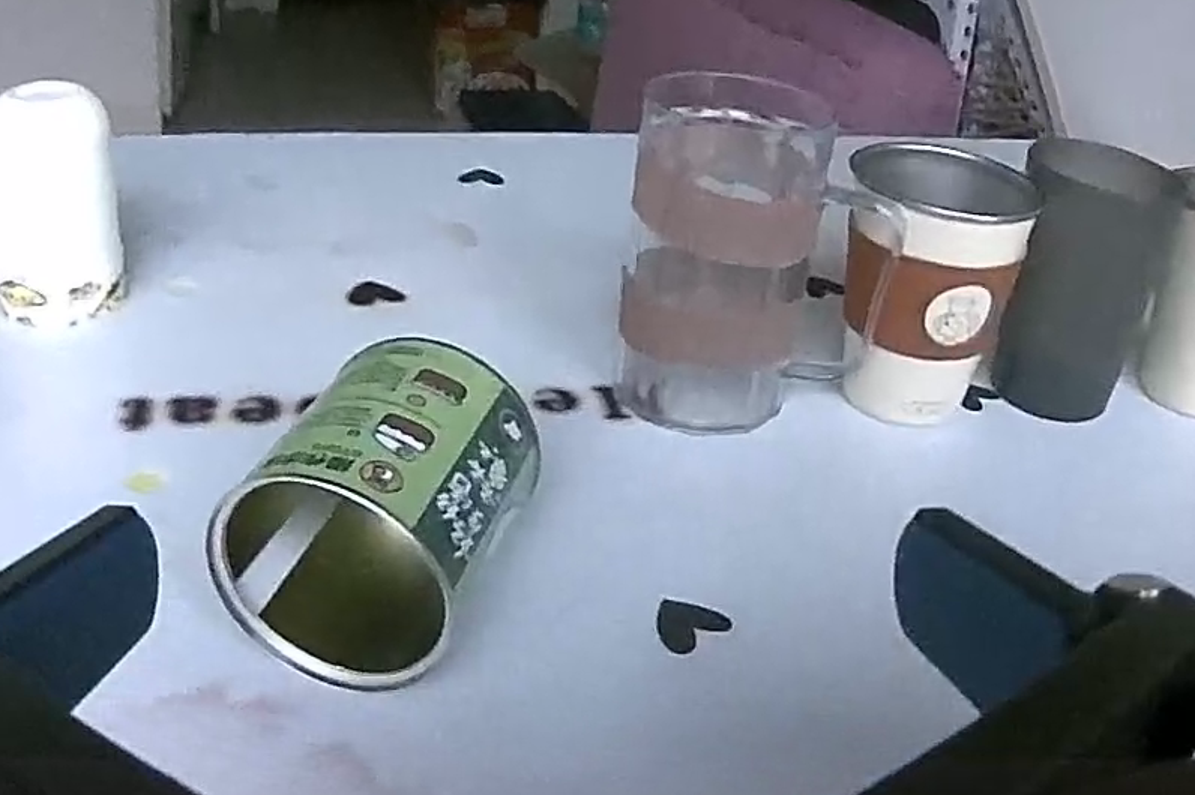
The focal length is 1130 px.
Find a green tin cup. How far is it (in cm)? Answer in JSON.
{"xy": [377, 495], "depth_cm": 27.4}
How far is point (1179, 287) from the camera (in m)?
0.45
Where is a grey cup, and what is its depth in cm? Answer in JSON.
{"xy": [1084, 281], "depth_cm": 43.0}
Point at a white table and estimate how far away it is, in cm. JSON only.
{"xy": [829, 557], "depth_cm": 37.0}
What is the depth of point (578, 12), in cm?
290.8
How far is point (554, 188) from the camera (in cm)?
67.8
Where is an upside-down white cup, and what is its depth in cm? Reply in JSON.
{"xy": [53, 203], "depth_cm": 45.7}
